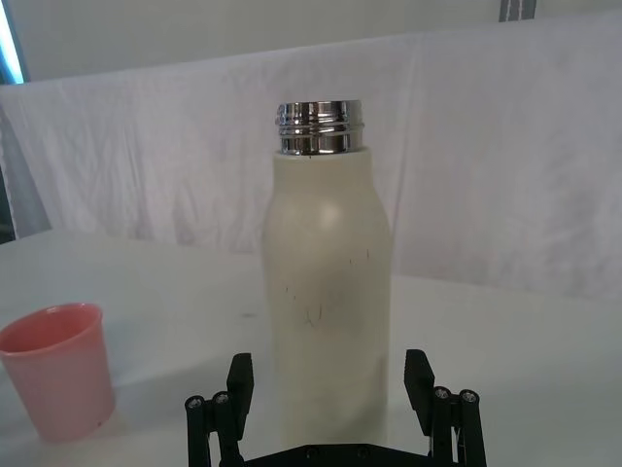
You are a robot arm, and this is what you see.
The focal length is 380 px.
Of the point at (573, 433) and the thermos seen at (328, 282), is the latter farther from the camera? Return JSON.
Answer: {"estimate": false}
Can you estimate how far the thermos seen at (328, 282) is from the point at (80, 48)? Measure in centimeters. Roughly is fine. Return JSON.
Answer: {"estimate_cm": 123}
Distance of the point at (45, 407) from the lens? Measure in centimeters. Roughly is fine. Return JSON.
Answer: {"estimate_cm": 27}
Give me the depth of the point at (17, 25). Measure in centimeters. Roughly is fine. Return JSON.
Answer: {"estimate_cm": 113}
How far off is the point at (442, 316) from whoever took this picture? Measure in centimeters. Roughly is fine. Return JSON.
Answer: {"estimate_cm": 41}
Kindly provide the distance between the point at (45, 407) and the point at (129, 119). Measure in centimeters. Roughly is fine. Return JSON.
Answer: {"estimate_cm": 60}
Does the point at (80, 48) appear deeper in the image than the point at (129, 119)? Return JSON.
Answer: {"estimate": true}
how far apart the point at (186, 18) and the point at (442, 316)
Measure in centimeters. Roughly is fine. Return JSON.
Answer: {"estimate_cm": 88}
